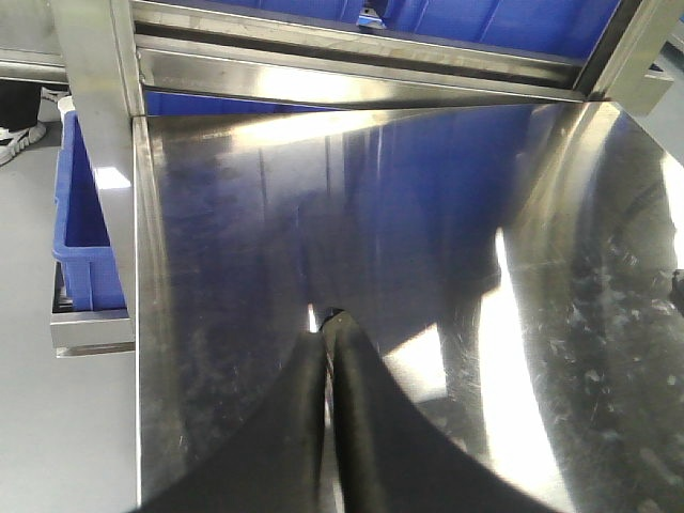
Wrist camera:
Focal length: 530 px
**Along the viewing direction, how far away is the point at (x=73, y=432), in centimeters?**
100.0 cm

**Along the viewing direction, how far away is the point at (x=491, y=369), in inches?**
15.5 in

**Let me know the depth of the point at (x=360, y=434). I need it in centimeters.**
7.6 cm

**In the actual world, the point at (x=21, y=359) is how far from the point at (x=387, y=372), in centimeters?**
115.5 cm

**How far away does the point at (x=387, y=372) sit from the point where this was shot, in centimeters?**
9.7 cm

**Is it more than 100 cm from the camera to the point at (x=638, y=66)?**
Nope

